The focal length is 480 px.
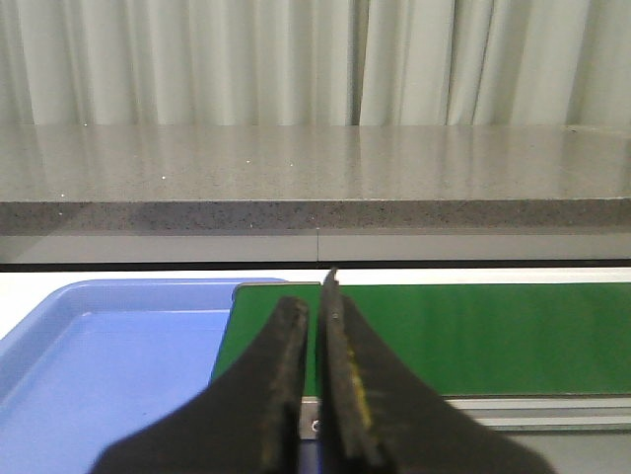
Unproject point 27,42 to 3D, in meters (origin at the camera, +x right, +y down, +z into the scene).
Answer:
(-0.658, -0.391, 1.109)

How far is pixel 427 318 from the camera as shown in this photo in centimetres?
39.2

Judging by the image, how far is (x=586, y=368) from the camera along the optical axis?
32.8 centimetres

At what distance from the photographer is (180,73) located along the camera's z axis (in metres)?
1.148

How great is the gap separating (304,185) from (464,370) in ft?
1.311

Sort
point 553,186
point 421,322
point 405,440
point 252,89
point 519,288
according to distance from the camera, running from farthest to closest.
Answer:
1. point 252,89
2. point 553,186
3. point 519,288
4. point 421,322
5. point 405,440

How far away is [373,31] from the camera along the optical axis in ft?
3.618

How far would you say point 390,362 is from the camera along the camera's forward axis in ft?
0.276

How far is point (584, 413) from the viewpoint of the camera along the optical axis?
0.312 metres

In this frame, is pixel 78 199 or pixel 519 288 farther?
pixel 78 199

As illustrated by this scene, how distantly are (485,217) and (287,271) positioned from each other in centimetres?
26.5

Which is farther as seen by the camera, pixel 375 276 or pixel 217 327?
pixel 375 276

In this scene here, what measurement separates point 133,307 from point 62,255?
0.174m

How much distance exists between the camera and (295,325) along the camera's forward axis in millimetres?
100

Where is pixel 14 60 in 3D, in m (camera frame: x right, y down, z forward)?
(-0.692, -0.353, 1.116)

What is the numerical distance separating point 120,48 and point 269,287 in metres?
0.915

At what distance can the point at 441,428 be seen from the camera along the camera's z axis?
0.066m

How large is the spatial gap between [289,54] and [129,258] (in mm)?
674

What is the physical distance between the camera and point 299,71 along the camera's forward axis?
1.145 metres

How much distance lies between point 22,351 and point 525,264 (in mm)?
584

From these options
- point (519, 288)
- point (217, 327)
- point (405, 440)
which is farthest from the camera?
point (217, 327)

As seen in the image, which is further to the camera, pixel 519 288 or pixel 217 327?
pixel 217 327

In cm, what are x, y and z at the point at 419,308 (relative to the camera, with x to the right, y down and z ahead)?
(8.7, 7.9, 40.8)
